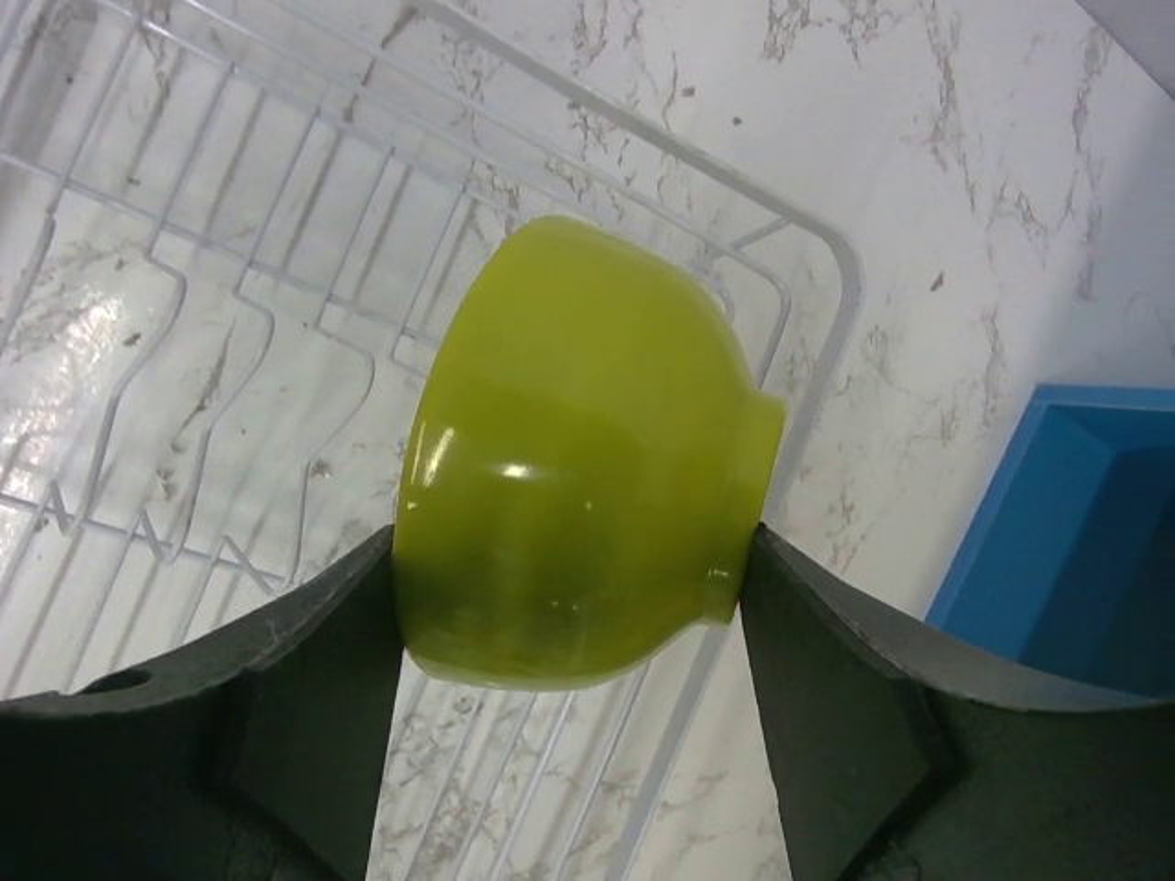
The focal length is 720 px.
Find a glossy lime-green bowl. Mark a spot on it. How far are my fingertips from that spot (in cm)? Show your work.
Where the fingertips would meet: pixel (575, 542), depth ~ 14.9 cm
Glossy lime-green bowl: pixel (593, 445), depth ~ 12.2 cm
Ahead = object depth - fingertip depth = 12.2 - 14.9 = -2.7 cm
Right of the fingertips ~ 0.4 cm
Down from the fingertips ~ -2.0 cm
Straight-line distance = sqrt(ahead**2 + right**2 + down**2) = sqrt((-2.7)**2 + 0.4**2 + (-2.0)**2) = 3.4 cm
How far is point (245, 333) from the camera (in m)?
0.28
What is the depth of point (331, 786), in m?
0.10
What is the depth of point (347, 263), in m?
0.29
